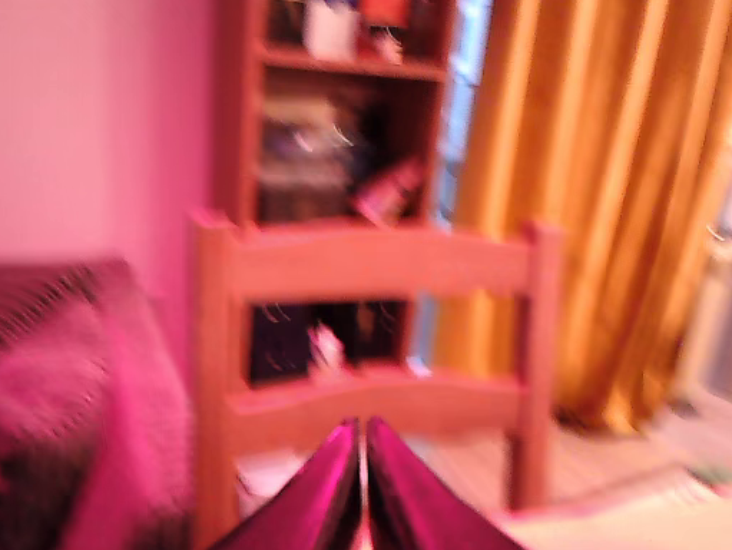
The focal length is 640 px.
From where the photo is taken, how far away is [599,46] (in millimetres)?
1760

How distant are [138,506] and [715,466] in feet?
6.25

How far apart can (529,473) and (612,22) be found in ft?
4.93

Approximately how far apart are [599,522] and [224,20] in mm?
1085

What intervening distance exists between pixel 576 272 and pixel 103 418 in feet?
4.91

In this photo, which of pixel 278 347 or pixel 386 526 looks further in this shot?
pixel 278 347

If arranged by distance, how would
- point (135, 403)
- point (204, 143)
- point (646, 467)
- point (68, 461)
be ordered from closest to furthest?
point (68, 461), point (135, 403), point (204, 143), point (646, 467)

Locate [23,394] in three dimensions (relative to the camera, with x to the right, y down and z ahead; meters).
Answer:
(-0.384, 0.134, 0.708)

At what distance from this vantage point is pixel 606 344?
6.856 ft

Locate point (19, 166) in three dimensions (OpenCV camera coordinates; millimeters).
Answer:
(-665, -208, 1223)

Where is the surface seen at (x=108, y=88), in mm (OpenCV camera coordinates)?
(-500, -362, 1248)

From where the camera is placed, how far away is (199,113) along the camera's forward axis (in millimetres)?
1334

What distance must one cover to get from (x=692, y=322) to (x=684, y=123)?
703mm

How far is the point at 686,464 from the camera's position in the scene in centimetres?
198.0

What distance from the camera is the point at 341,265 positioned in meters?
0.53

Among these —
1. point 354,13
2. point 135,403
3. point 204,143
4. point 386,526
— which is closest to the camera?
point 386,526

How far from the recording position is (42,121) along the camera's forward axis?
1.22m

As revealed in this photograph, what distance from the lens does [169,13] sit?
1.25 m

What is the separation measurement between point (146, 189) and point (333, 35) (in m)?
0.49

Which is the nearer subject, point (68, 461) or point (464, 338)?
point (68, 461)

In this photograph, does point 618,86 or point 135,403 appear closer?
point 135,403

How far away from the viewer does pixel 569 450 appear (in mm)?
1984

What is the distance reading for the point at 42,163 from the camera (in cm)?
123.8
